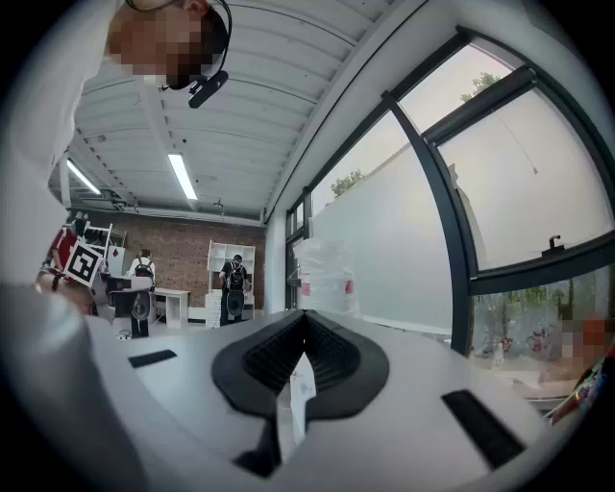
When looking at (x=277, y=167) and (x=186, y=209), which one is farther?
(x=186, y=209)

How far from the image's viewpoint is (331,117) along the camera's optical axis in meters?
1.148

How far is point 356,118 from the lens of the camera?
1112 mm

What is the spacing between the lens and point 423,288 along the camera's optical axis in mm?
687

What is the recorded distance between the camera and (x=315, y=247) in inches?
24.23

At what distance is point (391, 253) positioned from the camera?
92.2 centimetres

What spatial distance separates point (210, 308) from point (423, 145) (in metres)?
3.666

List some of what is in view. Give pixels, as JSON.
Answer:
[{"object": "bottle", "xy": [499, 358]}]

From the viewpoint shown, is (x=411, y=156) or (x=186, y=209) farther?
(x=186, y=209)

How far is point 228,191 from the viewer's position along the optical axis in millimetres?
2718

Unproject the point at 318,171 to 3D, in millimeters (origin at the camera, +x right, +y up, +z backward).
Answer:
(158, 983, -1911)

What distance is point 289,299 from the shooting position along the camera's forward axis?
263.7 centimetres

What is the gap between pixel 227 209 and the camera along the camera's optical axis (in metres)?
3.428

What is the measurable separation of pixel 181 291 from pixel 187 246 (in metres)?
1.079

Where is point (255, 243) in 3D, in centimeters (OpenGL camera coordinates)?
(-137.0, -5.3, -367.7)

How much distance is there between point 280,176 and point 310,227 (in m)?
1.084

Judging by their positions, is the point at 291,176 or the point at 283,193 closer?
the point at 291,176

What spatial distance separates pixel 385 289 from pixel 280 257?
214.7cm
